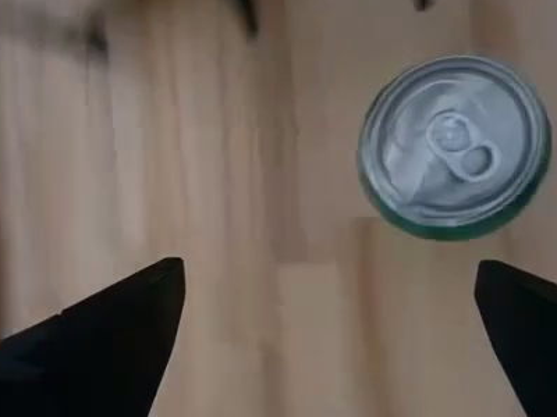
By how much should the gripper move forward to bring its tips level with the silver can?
about 0.040 m
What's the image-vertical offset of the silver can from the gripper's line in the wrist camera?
0.030 m up
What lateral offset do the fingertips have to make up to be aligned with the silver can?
0.039 m right
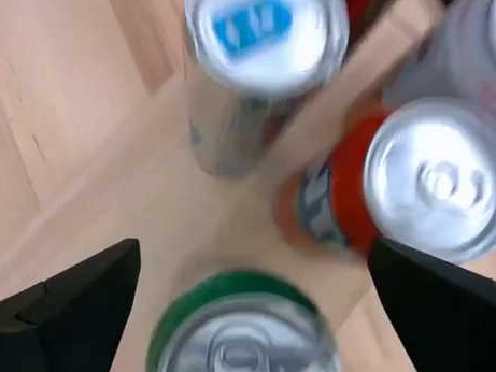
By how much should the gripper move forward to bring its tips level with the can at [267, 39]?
about 0.016 m
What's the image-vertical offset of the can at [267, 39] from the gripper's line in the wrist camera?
0.062 m up
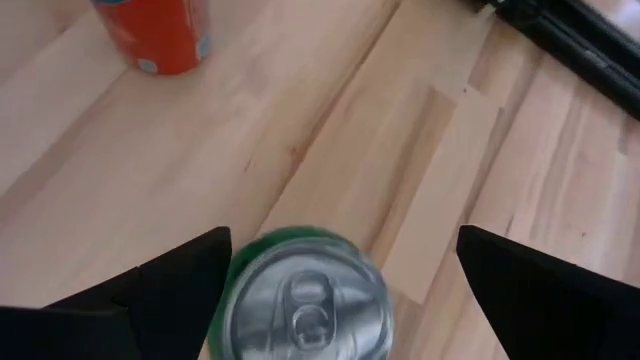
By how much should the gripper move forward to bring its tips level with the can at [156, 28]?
about 0.104 m
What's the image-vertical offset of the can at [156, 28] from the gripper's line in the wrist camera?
0.073 m up
